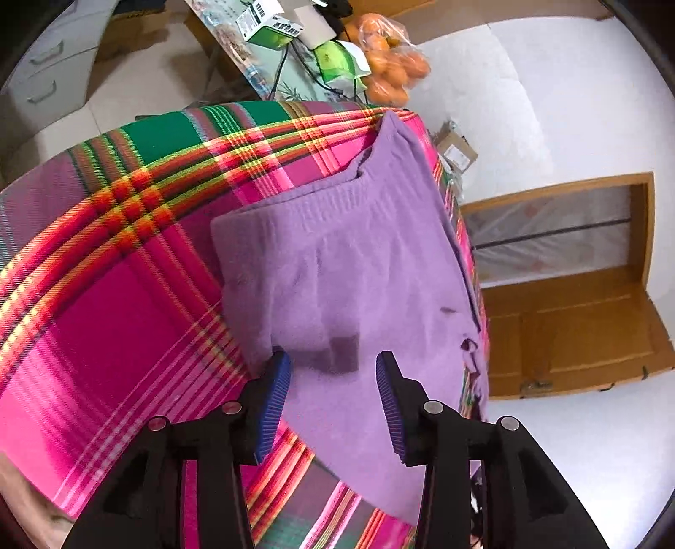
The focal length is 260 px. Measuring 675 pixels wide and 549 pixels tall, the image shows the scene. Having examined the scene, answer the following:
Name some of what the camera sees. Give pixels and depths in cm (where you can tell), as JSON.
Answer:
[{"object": "glass-topped side table", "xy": [262, 72]}, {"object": "purple knit sweater", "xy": [359, 275], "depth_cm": 16.5}]

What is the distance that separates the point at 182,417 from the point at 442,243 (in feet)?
1.159

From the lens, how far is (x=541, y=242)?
4.747 ft

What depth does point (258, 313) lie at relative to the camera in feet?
0.365

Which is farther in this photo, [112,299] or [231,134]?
[231,134]

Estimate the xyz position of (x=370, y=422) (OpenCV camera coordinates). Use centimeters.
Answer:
(2.4, 9.0, 16.2)

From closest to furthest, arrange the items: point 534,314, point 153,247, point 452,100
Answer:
point 153,247 → point 452,100 → point 534,314

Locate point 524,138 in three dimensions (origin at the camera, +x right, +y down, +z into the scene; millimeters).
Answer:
(983, -797, 913)

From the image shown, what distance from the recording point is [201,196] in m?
0.103

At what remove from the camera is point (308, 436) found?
13.0 centimetres

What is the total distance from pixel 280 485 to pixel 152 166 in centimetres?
17.0

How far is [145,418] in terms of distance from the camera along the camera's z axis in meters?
0.071

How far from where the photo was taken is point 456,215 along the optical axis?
21.34 inches

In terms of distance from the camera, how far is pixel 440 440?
61mm

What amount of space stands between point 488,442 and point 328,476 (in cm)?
11.8

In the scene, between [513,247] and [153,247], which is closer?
[153,247]

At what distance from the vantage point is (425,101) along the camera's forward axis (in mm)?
1045

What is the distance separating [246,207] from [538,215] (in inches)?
77.04
